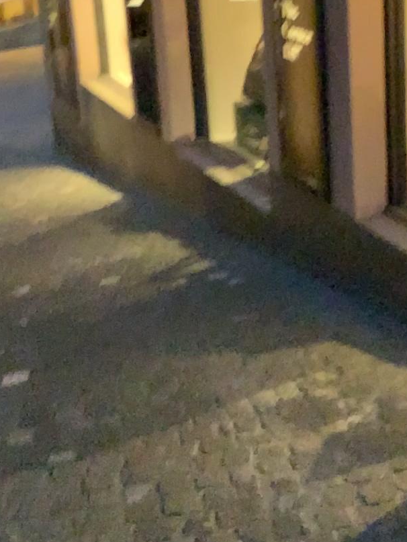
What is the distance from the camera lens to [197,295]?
4550 mm

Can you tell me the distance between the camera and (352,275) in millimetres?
4505

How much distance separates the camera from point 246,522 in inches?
107

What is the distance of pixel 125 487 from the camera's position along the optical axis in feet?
9.74

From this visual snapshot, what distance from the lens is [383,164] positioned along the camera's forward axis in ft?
14.0

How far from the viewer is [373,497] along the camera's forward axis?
2.76m

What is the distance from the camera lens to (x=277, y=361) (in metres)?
3.74

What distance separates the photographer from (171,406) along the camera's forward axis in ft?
11.3

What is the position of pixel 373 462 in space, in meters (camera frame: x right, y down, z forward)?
(0.45, 0.51, 2.95)

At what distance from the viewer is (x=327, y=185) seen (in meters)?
4.42
